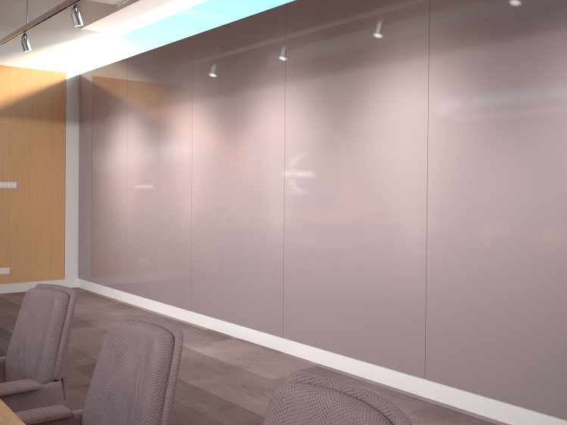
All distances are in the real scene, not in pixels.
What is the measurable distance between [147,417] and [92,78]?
770 centimetres

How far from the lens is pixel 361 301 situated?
5.13 m

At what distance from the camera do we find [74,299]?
2.91 meters

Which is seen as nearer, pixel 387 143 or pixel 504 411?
pixel 504 411

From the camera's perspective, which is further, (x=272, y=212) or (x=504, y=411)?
(x=272, y=212)

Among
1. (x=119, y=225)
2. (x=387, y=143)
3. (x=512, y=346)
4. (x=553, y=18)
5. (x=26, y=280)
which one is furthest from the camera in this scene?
(x=26, y=280)

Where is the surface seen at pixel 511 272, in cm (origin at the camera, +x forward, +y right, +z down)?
(413, 139, 37)

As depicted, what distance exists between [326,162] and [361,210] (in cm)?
54

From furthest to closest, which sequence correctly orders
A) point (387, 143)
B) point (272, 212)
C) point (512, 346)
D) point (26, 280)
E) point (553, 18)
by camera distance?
point (26, 280)
point (272, 212)
point (387, 143)
point (512, 346)
point (553, 18)

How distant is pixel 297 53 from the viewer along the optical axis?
566 cm

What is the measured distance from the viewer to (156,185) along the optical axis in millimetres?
7641

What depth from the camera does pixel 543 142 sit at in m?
3.96

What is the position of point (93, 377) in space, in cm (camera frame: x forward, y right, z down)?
(241, -69, 60)

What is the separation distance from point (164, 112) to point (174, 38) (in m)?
1.08

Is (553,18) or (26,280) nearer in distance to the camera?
(553,18)

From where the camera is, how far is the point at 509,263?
4146 mm

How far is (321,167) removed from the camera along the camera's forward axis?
17.9 feet

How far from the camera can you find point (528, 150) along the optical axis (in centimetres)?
403

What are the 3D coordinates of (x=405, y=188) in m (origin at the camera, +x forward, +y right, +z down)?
(4.77, 0.86, -0.17)

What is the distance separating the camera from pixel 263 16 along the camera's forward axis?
19.8ft

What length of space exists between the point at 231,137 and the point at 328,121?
4.54 feet

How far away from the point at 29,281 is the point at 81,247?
0.82 meters

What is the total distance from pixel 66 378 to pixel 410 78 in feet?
10.9
